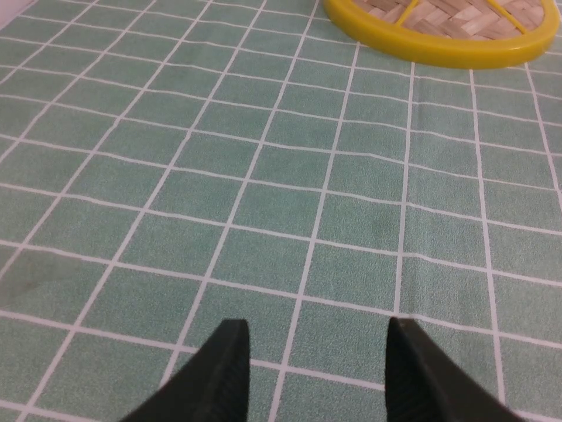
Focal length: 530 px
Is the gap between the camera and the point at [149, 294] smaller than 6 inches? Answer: No
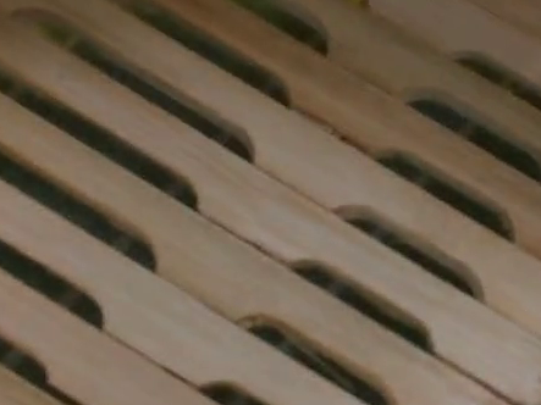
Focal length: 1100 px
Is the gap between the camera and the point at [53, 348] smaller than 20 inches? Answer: Yes
